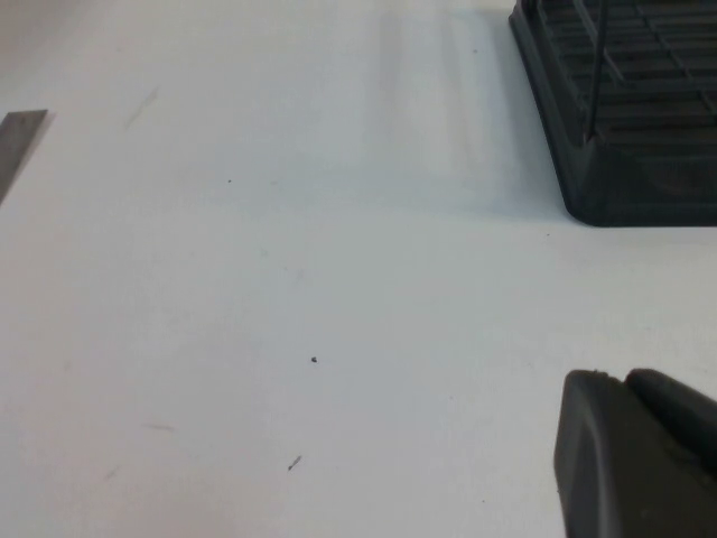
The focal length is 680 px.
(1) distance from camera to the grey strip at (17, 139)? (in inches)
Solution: The camera is 18.5 in from the grey strip at (17, 139).
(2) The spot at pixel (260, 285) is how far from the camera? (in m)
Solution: 0.351 m or so.
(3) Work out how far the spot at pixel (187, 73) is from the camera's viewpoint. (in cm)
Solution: Approximately 52.4 cm.
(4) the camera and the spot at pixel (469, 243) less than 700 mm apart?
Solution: yes
